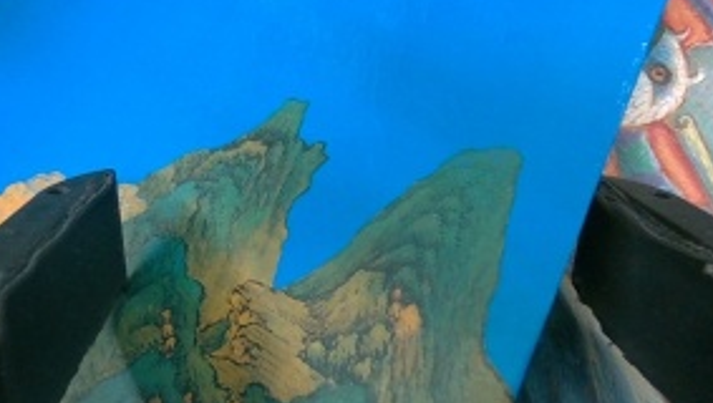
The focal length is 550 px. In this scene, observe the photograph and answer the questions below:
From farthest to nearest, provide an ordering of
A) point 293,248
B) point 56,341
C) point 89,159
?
point 89,159 > point 293,248 > point 56,341

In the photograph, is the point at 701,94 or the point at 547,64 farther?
the point at 701,94

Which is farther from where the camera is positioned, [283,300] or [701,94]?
[701,94]

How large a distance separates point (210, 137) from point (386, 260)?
0.142ft

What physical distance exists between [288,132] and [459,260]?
3.8cm

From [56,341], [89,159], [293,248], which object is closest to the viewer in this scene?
[56,341]

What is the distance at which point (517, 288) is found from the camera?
8.0 cm

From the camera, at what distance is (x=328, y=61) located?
0.105 m

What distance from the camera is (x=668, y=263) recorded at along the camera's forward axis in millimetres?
73

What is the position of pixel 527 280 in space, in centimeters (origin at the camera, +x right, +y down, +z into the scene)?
(2.4, 1.1, 8.1)

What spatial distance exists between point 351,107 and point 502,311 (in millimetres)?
43

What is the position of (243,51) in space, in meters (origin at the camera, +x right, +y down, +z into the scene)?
(-0.025, -0.033, 0.115)

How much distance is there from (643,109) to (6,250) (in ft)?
0.395

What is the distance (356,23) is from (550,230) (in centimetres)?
5.5

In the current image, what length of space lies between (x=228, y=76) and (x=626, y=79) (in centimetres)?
7.3

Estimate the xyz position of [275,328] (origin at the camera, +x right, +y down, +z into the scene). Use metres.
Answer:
(-0.013, 0.020, 0.086)

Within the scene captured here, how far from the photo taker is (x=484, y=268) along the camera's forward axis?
0.271 feet

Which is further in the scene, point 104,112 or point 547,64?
point 104,112

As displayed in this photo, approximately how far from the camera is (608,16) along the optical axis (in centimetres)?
9.4

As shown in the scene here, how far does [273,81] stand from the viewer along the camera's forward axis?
107 millimetres

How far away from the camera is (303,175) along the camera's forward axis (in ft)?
0.314

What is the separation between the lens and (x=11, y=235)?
0.067m

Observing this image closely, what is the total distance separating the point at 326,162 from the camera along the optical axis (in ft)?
0.314
